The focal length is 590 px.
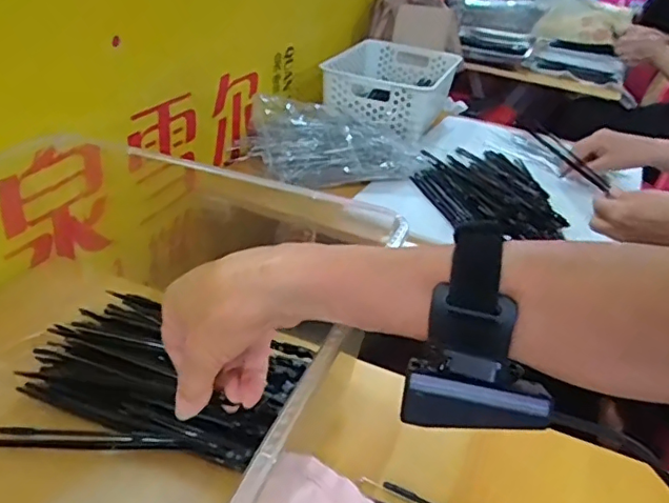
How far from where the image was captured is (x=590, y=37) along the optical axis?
5.751ft

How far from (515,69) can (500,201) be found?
79.9 centimetres

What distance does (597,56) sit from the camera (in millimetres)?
1647

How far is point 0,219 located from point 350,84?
0.636 m

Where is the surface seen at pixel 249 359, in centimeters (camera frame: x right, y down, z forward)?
(-5.1, 6.4, 35.2)

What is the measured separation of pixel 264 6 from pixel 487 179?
1.590 ft

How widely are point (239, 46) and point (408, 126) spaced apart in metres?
0.314

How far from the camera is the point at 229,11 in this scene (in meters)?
0.957

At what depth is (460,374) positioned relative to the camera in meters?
0.279

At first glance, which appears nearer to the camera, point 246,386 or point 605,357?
point 605,357

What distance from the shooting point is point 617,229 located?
66.0 centimetres

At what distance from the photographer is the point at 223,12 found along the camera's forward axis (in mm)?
951

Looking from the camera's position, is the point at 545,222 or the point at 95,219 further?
the point at 545,222

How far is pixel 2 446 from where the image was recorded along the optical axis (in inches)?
14.92

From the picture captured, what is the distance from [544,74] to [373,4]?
0.490 m

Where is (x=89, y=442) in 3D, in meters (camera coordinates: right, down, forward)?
(-0.160, 0.125, 0.385)

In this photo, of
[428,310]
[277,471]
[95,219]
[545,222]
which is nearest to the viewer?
[428,310]

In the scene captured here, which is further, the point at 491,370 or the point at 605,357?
the point at 491,370

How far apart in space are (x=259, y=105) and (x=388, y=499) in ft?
2.071

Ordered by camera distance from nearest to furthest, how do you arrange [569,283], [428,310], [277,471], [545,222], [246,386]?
[569,283] → [428,310] → [246,386] → [277,471] → [545,222]

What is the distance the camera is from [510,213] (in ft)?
2.536

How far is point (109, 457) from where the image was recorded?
1.240 ft

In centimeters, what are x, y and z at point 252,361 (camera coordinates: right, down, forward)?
(-4.9, 6.6, 35.1)
